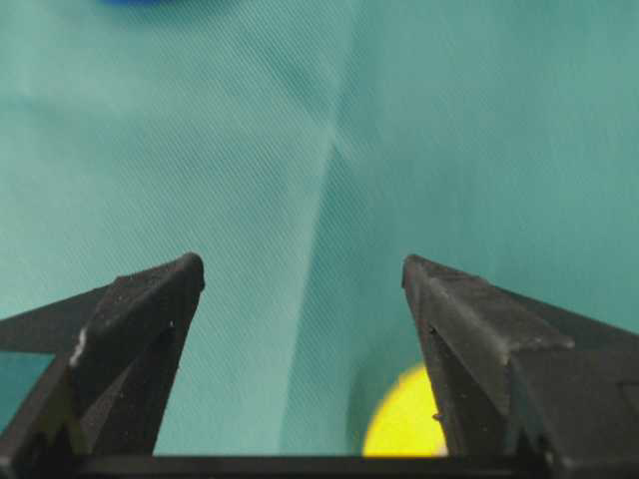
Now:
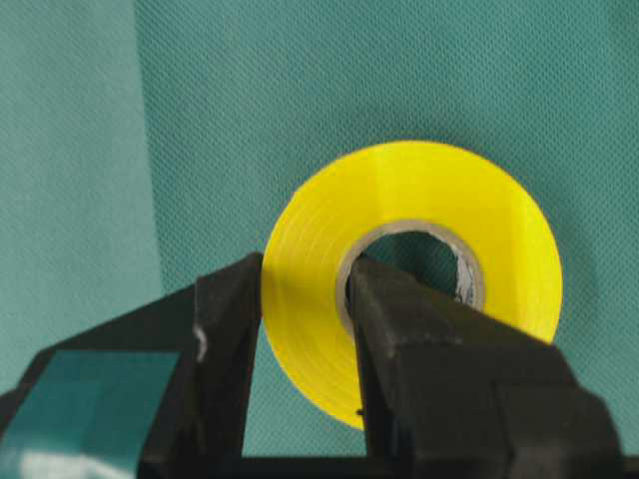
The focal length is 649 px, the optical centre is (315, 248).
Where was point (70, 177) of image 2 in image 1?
[229, 322]
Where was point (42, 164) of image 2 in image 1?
[209, 306]
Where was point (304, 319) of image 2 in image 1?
out of view
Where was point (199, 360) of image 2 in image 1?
on the gripper
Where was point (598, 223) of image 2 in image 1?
out of view
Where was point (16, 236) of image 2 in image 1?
hidden
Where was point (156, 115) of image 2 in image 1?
[314, 290]
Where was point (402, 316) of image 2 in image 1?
on the gripper
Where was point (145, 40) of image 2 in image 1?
[321, 228]
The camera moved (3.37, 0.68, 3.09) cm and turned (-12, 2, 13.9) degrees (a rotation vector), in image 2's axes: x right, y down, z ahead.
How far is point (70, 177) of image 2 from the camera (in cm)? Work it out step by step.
Same point in image 1: (229, 322)
Lens distortion: small
Corrected for the turn = (229, 322) rotated by (12, -2, -13.9) degrees = (210, 208)
Disparity in x = 210 - 70 = 140 px
Pixels from centre = 210 - 315 = -105 px
Depth = (focal length * move right - pixels from centre * move ahead) / disparity = (649 * 3.37 - (-105) * 3.09) / 140 = (2187.13 - (-324.45)) / 140 = 2511.58 / 140 = 17.9 cm
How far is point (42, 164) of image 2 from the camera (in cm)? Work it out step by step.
Same point in image 1: (209, 306)
Lens distortion: small
Corrected for the turn = (209, 306) rotated by (12, -2, -13.9) degrees = (187, 198)
Disparity in x = 187 - 42 = 145 px
Pixels from centre = 187 - 315 = -128 px
Depth = (focal length * move right - pixels from centre * move ahead) / disparity = (649 * 3.37 - (-128) * 3.09) / 145 = (2187.13 - (-395.52)) / 145 = 2582.65 / 145 = 17.8 cm
